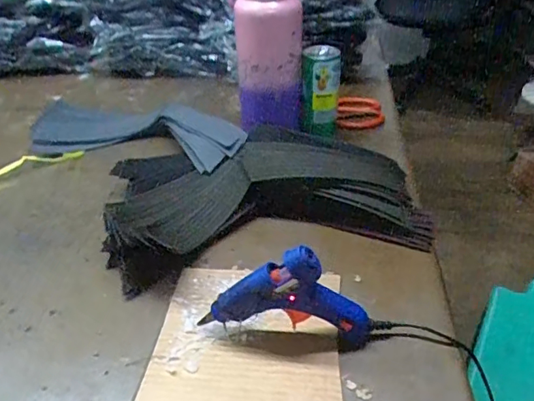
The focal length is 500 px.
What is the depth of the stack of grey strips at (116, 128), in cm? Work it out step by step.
Edge pixels: (35, 120), (241, 144)
Real size: about 29.0 cm
Apparent size = sqrt((241 - 35)^2 + (144 - 120)^2) = 207 px
Distance from the camera = focal length * real size / apparent size = 500 * 29.0 / 207 = 70.0 cm
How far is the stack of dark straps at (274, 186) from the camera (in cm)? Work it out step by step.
Edge pixels: (105, 226), (406, 178)
Real size: about 35.1 cm
Apparent size = sqrt((406 - 105)^2 + (226 - 178)^2) = 305 px
Distance from the camera = focal length * real size / apparent size = 500 * 35.1 / 305 = 57.5 cm
